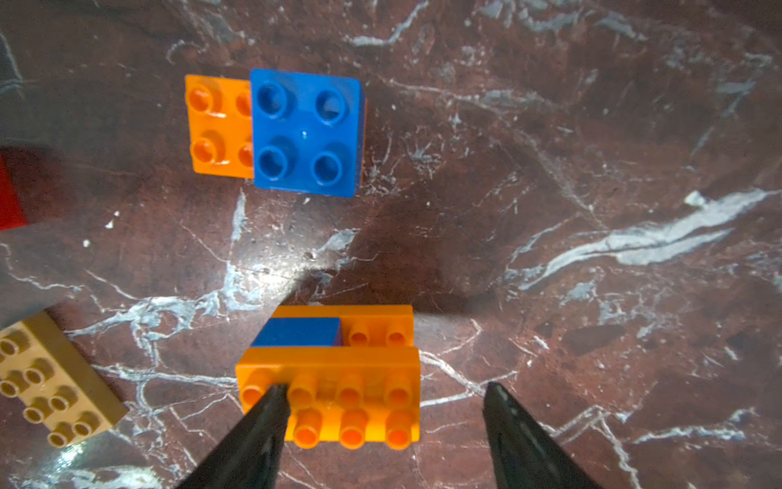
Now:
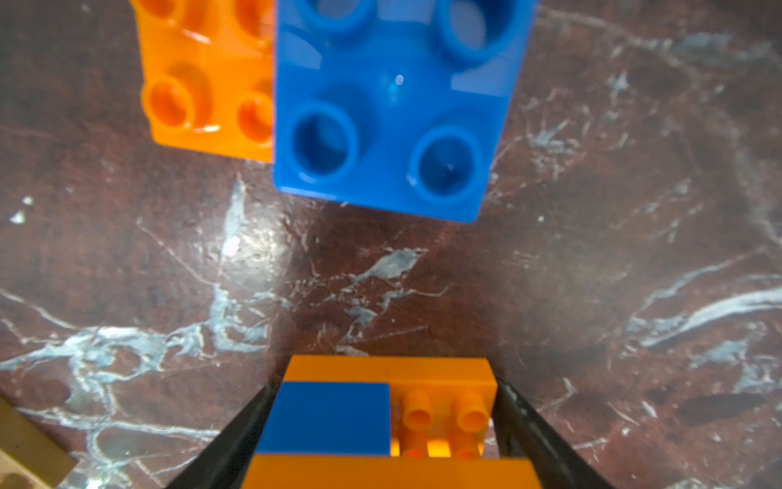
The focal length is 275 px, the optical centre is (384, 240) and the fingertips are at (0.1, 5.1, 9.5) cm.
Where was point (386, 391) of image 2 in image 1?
[337, 321]
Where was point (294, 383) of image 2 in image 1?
[277, 318]
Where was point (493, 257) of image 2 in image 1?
[402, 231]
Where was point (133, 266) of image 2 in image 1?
[176, 252]
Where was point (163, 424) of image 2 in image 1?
[191, 373]
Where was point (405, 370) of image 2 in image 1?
[352, 310]
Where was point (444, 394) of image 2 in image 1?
[377, 324]
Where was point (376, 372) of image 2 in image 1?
[332, 312]
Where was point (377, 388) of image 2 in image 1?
[331, 320]
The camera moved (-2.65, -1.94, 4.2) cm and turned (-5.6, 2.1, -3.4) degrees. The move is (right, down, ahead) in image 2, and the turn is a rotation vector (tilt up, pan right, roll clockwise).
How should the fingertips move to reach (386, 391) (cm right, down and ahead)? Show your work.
Same point in image 1: (337, 321)
Lens distortion: small
With the camera's turn undone = (337, 321) rotated by (5.6, -2.1, 3.4) degrees = (324, 290)
Shift in y = 290 − 391 = -101 px
Pixels from centre = 290 − 240 = 50 px
Depth = (focal length × move down − pixels from centre × move ahead) / shift = (275 × (-1.94) − 50 × 4.2) / (-101) = (-533.5 − 210) / (-101) = -743.5 / (-101) = 7.4 cm
Right of the camera ≈ 0.1 cm
Down from the camera ≈ 3.8 cm
From the fingertips = (right, down, depth) − fingertips = (0.1, 3.8, 7.4) − (0.1, 5.1, 9.5) = (0.0, -1.3, -2.1) cm
Would closing now pinch that exact spot? no
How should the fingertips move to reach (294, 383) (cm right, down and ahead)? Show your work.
Same point in image 1: (277, 318)
Lens distortion: small
With the camera's turn undone = (277, 318) rotated by (5.6, -2.1, 3.4) degrees = (264, 284)
Shift in y = 284 − 383 = -99 px
Pixels from centre = 284 − 240 = 44 px
Depth = (focal length × move down − pixels from centre × move ahead) / shift = (275 × (-1.94) − 44 × 4.2) / (-99) = (-533.5 − 184.8) / (-99) = -718.3 / (-99) = 7.3 cm
Right of the camera ≈ -2.4 cm
Down from the camera ≈ 3.5 cm
From the fingertips = (right, down, depth) − fingertips = (-2.4, 3.5, 7.3) − (0.1, 5.1, 9.5) = (-2.5, -1.6, -2.2) cm
Would closing now pinch that exact spot? no
